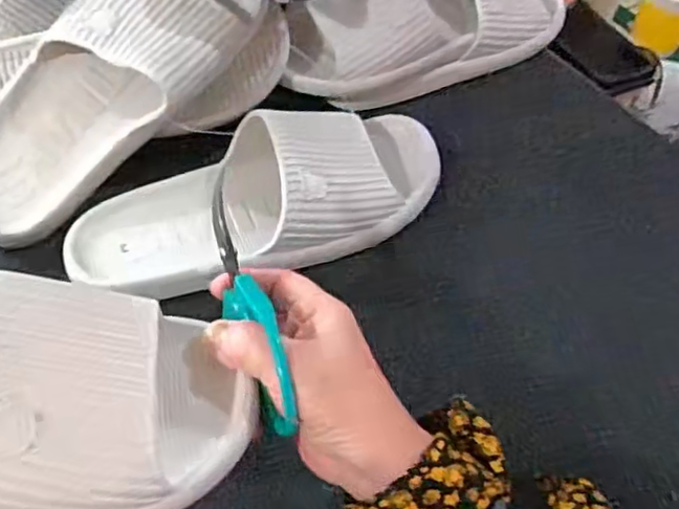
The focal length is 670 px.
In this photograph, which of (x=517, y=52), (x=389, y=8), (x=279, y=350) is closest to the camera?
(x=279, y=350)

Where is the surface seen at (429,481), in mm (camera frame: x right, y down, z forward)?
(41, 105, 314)

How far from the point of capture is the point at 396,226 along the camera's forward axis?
49.8cm

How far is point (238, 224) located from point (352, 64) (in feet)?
0.57

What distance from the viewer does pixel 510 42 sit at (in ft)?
2.04

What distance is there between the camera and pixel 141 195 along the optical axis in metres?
0.50

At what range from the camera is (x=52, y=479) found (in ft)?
0.87

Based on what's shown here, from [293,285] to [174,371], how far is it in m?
0.08

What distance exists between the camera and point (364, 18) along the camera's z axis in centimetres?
56.7

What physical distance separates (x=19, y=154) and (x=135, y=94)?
9.7 centimetres

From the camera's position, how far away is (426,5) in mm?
642

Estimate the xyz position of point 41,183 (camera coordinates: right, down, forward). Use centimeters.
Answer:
(-22.2, -5.3, 48.8)

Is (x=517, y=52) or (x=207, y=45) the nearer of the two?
(x=207, y=45)

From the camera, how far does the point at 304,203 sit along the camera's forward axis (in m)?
0.47

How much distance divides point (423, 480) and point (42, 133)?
37.5 cm

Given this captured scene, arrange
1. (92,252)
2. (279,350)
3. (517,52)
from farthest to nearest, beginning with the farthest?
(517,52) > (92,252) > (279,350)

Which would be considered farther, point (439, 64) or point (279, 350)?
point (439, 64)

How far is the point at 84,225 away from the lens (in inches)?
18.85

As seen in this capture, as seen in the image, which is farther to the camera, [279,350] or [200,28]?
[200,28]

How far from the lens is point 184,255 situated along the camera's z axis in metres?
0.48

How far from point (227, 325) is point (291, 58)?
0.30 m

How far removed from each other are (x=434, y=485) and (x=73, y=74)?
1.313 feet

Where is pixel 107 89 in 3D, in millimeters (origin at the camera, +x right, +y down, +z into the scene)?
(-180, -127, 509)
